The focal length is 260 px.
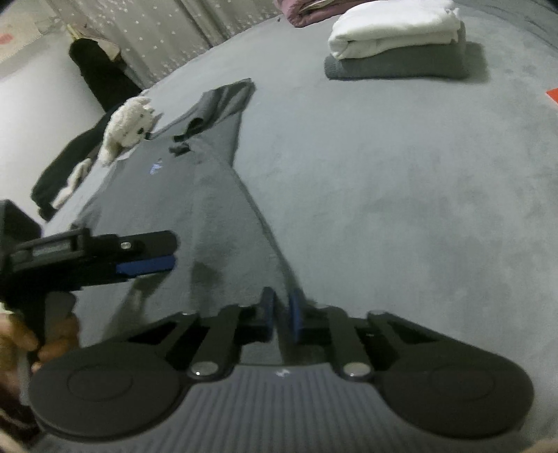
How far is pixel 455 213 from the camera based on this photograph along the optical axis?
0.145 meters

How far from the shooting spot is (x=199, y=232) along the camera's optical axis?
237mm

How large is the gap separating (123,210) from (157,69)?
7.503ft

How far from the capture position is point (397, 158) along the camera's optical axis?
19.3cm

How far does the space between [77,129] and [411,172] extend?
2.446 meters

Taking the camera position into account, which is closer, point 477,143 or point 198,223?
point 477,143

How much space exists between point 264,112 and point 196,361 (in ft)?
1.135

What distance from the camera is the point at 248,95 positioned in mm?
392

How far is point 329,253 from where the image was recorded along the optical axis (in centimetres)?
17.4

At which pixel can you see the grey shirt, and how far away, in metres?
(195, 196), 0.276 metres

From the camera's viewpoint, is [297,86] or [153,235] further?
[297,86]

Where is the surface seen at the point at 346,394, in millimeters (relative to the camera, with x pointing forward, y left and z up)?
(49, -15, -37)

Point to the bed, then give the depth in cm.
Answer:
[401,208], 16.7 cm

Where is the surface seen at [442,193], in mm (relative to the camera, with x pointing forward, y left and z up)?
(157, -115, 27)

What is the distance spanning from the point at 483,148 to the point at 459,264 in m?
0.111

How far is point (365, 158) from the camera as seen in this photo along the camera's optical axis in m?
0.209

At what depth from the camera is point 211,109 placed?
0.360 m

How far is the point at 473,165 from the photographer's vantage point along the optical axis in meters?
0.155

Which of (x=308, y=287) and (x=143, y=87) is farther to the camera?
(x=143, y=87)
